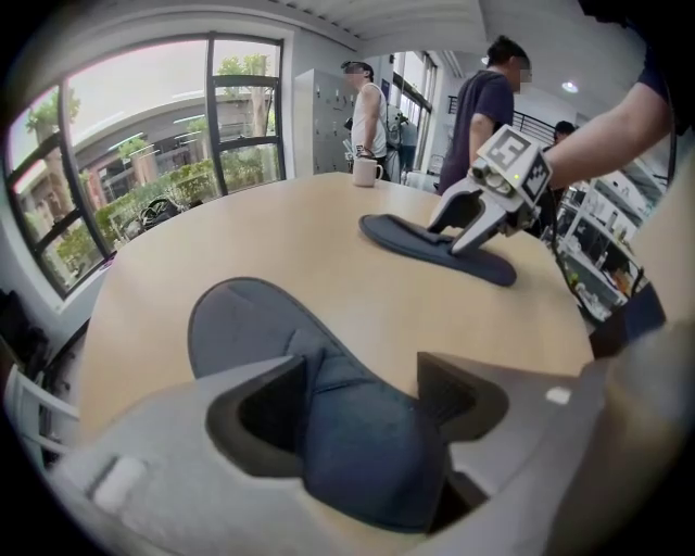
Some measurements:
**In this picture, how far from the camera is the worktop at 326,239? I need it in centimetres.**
25.0

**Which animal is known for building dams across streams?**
The beaver is known for building dams across streams.

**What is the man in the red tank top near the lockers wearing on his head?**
His tank top is white; he wears a dark cap or headband.

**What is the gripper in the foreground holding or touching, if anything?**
A dark blue slipper

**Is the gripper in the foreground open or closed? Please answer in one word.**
Open

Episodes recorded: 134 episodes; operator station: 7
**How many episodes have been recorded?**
134 episodes

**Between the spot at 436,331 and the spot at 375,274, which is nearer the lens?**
spot at 436,331

